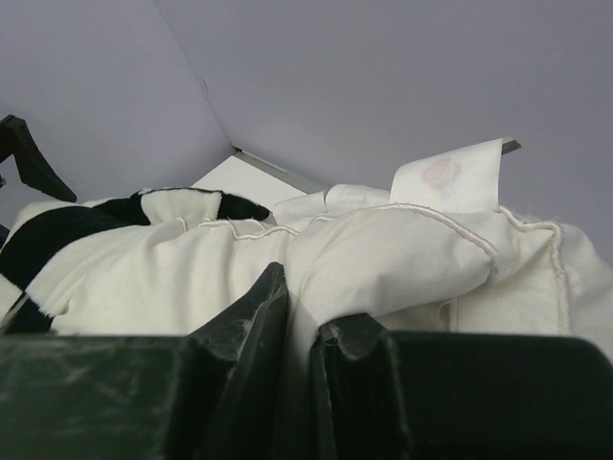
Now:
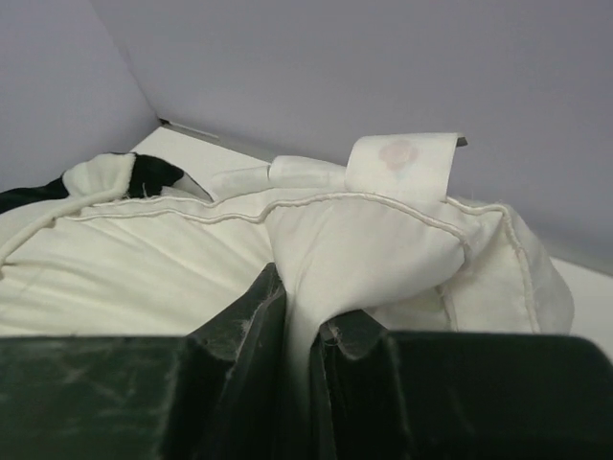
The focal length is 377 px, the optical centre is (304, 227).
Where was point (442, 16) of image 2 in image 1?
[559, 60]
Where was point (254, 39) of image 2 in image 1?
[320, 77]
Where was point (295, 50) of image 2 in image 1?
[364, 91]
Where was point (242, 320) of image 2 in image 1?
on the gripper
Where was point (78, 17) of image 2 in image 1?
[160, 51]
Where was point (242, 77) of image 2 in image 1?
[309, 114]
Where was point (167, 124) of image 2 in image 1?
[239, 152]
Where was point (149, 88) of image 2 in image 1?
[224, 117]
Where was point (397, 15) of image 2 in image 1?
[491, 57]
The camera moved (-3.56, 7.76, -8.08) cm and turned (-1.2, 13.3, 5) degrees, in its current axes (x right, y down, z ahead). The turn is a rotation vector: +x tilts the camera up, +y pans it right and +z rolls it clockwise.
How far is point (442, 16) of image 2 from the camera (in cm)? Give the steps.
In image 1: (559, 60)
Lens distortion: small
With the camera's turn undone = (559, 60) rotated by (1.2, -13.3, -5) degrees = (435, 54)
Shift in y = 54 - 16 = 38 px
Pixels from centre = 54 - 227 = -173 px
Depth = (focal length · move down - pixels from centre · move ahead) / shift = (377 · 7.76 - (-173) · (-8.08)) / 38 = (2925.52 - 1397.84) / 38 = 1527.68 / 38 = 40.2 cm
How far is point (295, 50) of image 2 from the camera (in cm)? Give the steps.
In image 1: (364, 91)
Lens distortion: small
With the camera's turn undone = (364, 91) rotated by (1.2, -13.3, -5) degrees = (264, 82)
Shift in y = 82 - 50 = 32 px
Pixels from centre = 82 - 227 = -145 px
Depth = (focal length · move down - pixels from centre · move ahead) / shift = (377 · 7.76 - (-145) · (-8.08)) / 32 = (2925.52 - 1171.6) / 32 = 1753.92 / 32 = 54.8 cm
